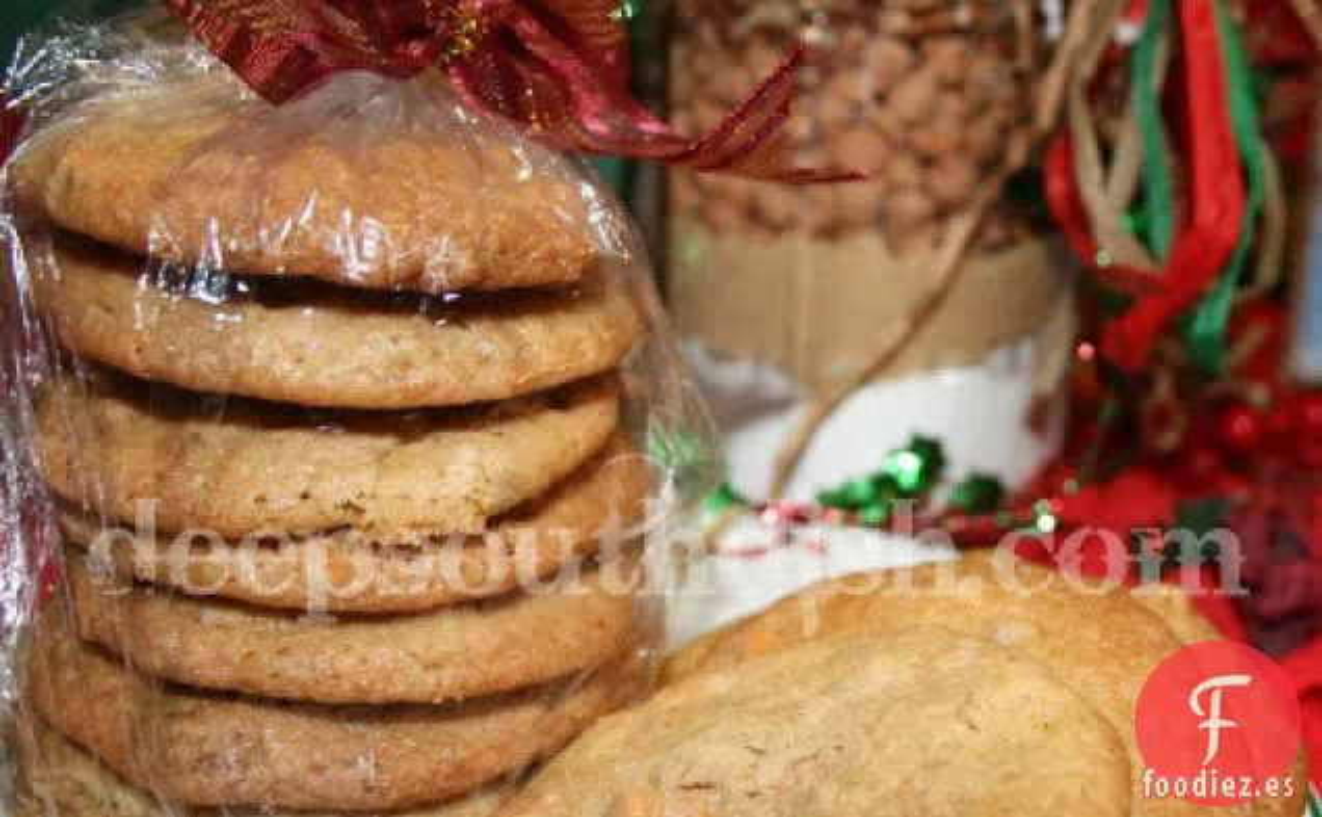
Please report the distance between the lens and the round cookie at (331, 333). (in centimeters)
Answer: 30.0 cm
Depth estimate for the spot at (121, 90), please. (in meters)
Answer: 0.339 m
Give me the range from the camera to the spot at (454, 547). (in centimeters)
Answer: 31.2 cm
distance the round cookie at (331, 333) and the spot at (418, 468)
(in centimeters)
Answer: 2.3 cm
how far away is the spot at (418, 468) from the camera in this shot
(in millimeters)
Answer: 307 mm
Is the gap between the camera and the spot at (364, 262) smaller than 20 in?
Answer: yes
